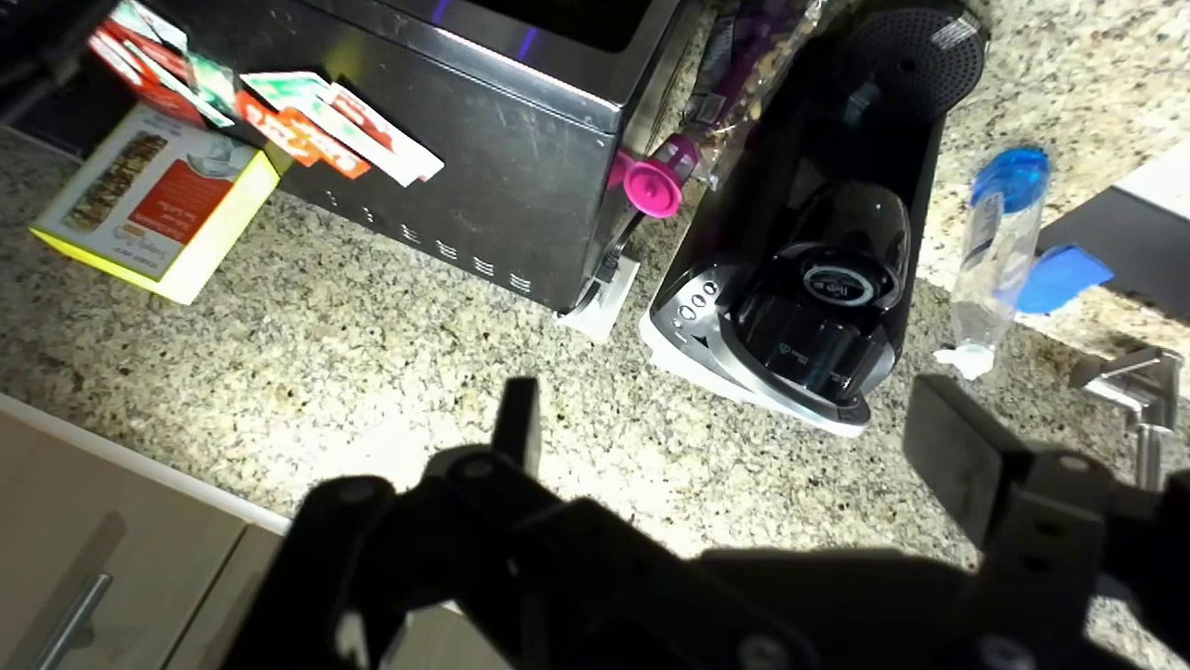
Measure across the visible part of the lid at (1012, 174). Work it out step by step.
Actual size ≈ 6.7 cm
Edges: (1004, 212), (1018, 147)
Size in the image = √((1018 − 1004)² + (212 − 147)²) = 66 px
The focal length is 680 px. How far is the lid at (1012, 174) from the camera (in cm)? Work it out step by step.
Depth = focal length × actual size ÷ size in the image = 680 × 6.7 ÷ 66 = 69.0 cm
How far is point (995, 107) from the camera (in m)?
0.631
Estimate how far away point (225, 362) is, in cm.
73.2
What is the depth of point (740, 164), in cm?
60.2
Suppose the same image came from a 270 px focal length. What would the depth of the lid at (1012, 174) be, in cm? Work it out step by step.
Depth = focal length × actual size ÷ size in the image = 270 × 6.7 ÷ 66 = 27.4 cm
